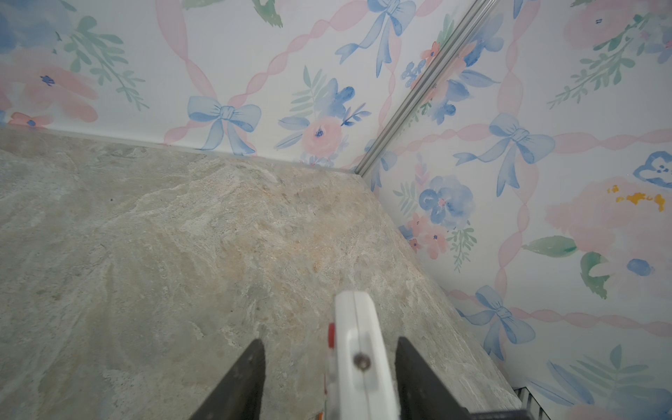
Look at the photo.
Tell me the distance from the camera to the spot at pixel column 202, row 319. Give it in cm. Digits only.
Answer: 29.7
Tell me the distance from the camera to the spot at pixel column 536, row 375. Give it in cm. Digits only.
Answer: 55.6
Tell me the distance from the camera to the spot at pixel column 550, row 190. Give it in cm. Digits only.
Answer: 52.5
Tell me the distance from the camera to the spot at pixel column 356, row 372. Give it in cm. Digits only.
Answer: 6.5
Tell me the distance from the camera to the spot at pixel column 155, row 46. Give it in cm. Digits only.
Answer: 35.7
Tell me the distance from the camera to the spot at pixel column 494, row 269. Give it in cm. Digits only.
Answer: 60.6
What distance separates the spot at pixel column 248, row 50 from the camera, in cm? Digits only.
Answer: 42.8
